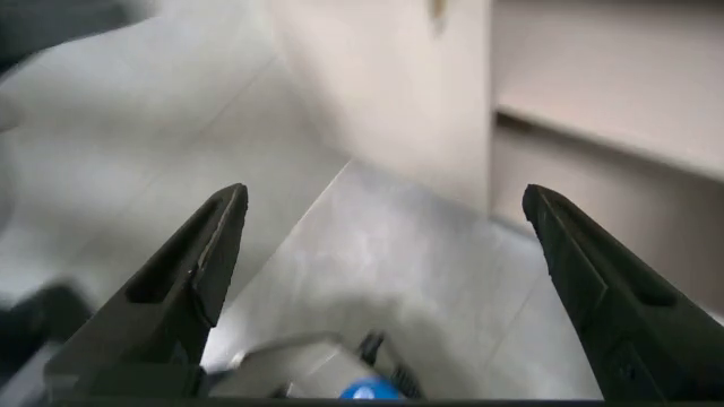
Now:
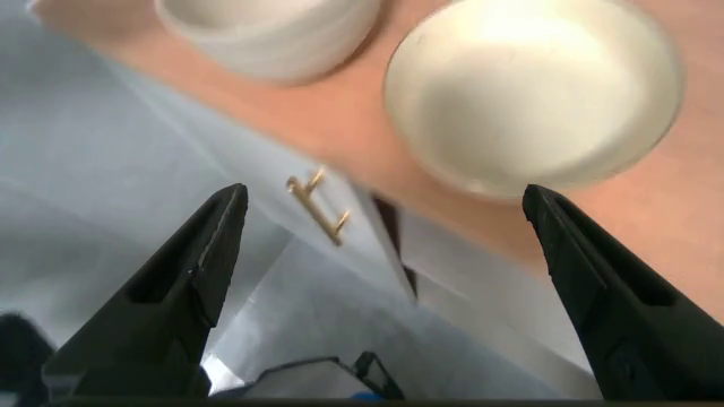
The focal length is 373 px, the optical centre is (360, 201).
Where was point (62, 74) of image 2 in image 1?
out of view
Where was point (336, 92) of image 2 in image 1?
out of view
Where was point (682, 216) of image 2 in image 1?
out of view
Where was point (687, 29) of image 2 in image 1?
out of view
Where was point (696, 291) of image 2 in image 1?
out of view
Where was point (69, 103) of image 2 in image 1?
out of view
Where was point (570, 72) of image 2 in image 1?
out of view
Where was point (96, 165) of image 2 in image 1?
out of view
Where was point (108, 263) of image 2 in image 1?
[159, 124]
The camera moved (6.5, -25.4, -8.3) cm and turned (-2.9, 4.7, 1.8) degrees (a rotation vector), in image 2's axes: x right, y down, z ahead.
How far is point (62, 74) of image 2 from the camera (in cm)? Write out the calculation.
Same point in image 1: out of view, so can't triangulate
Estimated depth: about 46.2 cm
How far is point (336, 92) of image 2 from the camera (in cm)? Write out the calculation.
Same point in image 1: out of view, so can't triangulate
Estimated depth: about 25.2 cm
